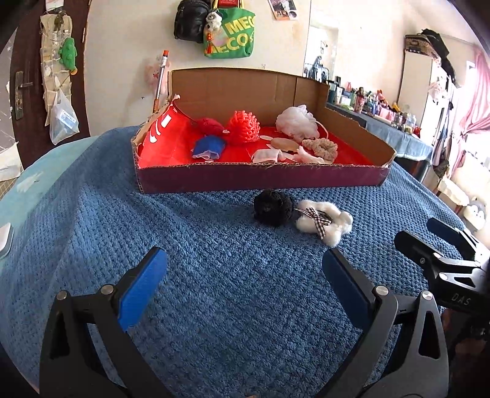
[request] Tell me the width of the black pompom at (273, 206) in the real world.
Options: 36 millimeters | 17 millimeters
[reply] 36 millimeters
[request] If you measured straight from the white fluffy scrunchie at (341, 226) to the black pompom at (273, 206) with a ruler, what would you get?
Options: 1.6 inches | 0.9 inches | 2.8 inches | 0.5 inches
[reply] 2.8 inches
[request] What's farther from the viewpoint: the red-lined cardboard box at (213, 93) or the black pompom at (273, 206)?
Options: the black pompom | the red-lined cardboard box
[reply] the red-lined cardboard box
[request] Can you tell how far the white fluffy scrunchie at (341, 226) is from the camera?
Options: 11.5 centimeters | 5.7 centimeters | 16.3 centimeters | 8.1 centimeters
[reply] 16.3 centimeters
